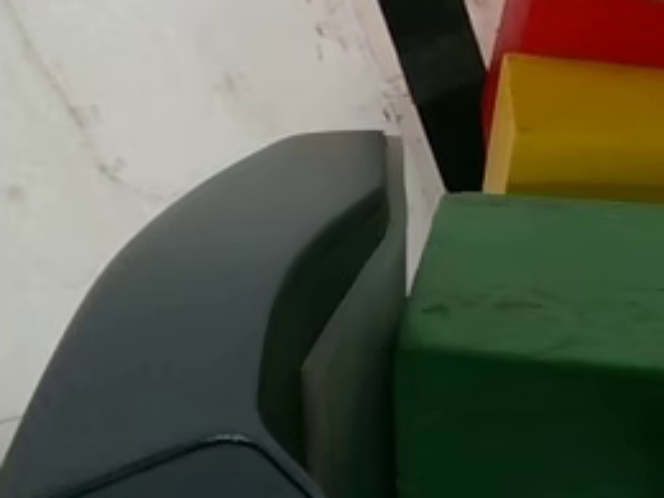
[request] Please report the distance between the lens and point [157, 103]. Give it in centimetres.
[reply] Approximately 24.0 cm.
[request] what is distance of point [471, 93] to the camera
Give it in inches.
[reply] Close to 9.1 in.
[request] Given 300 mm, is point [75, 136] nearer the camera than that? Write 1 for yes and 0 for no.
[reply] 1
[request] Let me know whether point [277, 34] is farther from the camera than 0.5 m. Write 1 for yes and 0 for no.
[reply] 0
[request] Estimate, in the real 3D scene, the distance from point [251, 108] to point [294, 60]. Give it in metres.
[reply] 0.016 m or so.
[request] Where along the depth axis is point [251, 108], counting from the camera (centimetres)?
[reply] 23.8 cm or so.
